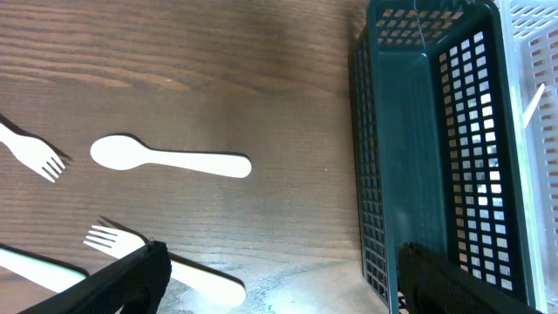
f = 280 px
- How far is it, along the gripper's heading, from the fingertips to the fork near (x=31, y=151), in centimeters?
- 17.6 centimeters
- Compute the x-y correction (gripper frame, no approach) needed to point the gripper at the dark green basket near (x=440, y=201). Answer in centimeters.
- 18.3 centimeters right, 11.6 centimeters down
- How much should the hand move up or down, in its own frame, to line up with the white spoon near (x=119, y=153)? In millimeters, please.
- 50 millimeters down
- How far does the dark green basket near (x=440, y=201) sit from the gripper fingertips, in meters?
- 0.293 meters
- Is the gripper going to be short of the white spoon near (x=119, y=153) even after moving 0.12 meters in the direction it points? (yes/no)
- Yes
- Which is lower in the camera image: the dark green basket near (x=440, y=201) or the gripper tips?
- The gripper tips
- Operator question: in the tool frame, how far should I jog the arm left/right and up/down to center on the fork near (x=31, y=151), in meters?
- 0.243 meters left, 0.043 meters down
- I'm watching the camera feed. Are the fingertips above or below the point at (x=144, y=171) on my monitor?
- Below
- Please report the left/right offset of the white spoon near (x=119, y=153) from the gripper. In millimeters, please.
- 164 millimeters left
